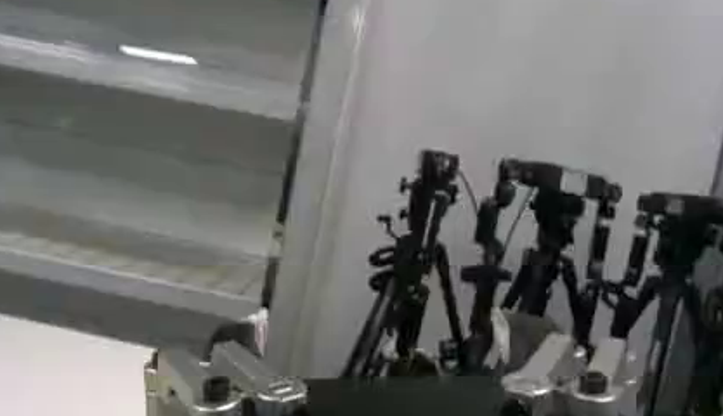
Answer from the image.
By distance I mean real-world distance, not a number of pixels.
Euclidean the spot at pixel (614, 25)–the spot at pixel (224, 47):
1.03 metres.
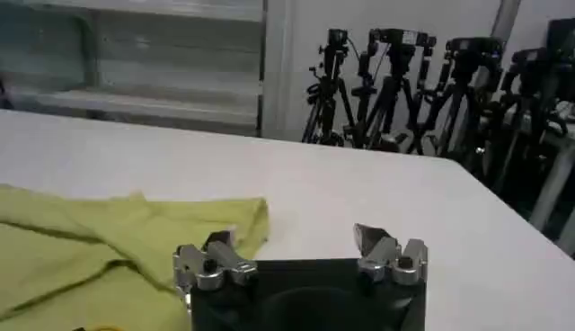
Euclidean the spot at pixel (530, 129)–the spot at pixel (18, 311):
1.48 metres.
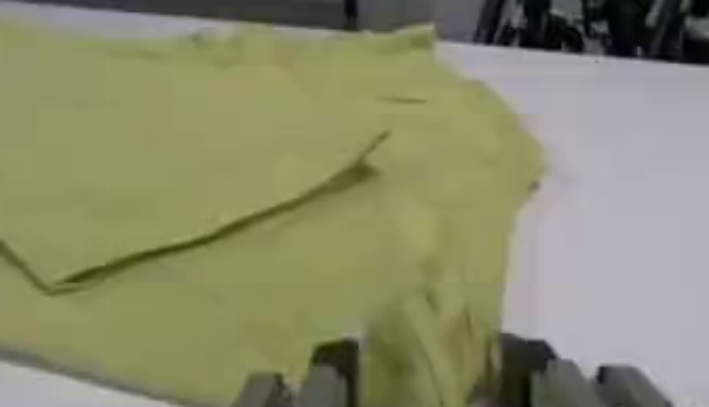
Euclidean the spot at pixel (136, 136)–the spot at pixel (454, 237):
0.19 metres.
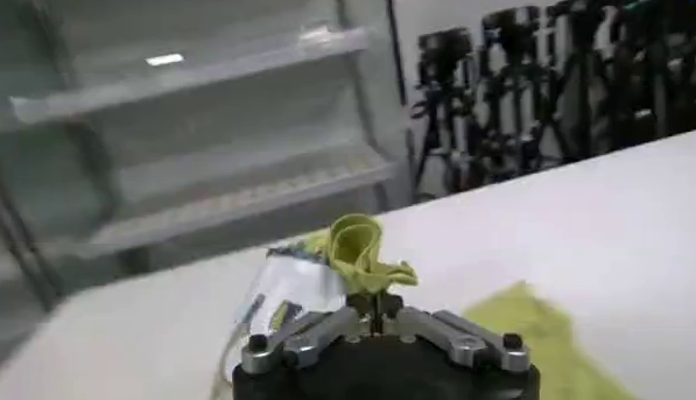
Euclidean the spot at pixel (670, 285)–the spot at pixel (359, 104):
1.15 metres.
